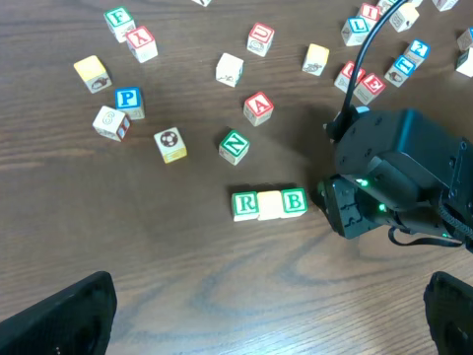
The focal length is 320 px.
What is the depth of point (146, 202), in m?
0.403
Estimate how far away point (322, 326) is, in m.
0.392
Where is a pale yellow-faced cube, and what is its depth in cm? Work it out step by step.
Location: (316, 59)
Endpoints: (311, 73), (320, 47)
Apparent span = √((320 - 311)² + (73 - 47)²) = 28 px
Physical span ≈ 3.9 cm
Depth = focal length · physical span / apparent span = 320 · 3.9 / 28 = 44.6 cm
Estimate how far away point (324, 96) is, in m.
0.495
